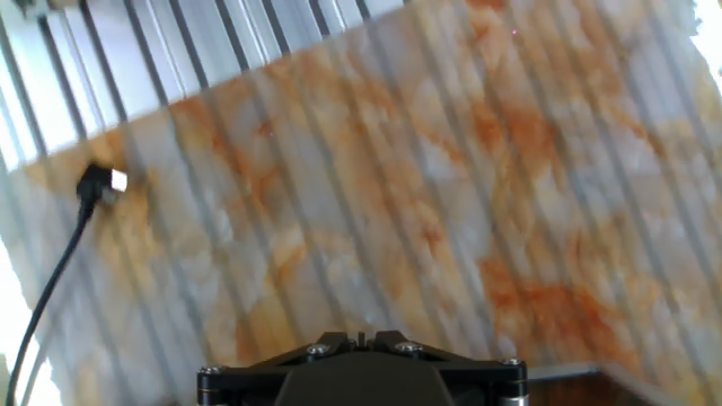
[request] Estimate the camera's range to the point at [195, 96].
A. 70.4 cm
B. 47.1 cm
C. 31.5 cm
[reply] B
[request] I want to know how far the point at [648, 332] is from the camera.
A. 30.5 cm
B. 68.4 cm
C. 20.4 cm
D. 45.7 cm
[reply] D
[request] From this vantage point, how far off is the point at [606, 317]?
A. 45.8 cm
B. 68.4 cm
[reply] A
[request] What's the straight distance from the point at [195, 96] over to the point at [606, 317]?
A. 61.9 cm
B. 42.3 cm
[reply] B
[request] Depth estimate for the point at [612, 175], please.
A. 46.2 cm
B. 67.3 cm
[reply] A
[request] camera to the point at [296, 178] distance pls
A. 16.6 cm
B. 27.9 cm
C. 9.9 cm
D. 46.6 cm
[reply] D
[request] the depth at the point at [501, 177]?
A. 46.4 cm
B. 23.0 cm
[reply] A
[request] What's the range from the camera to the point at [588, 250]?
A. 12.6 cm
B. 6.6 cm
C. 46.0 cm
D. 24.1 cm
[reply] C
